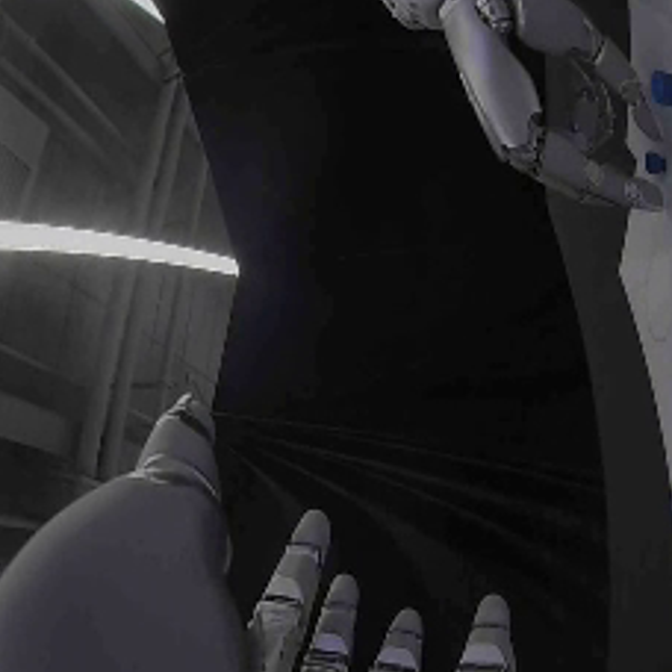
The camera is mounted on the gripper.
dist pixel column 86, row 151 to pixel column 269, row 234 (feet)? -> About 4.8 ft.
Guess how far pixel column 86, row 151 is from the lens. Report lengths in feet. -> About 7.2 ft.
How far is pixel column 399, row 278 from me, looking through this camera (feet)? -> About 4.9 ft.
Looking at this photo, what's the depth of pixel column 81, row 178 (feet)? -> About 7.0 ft.
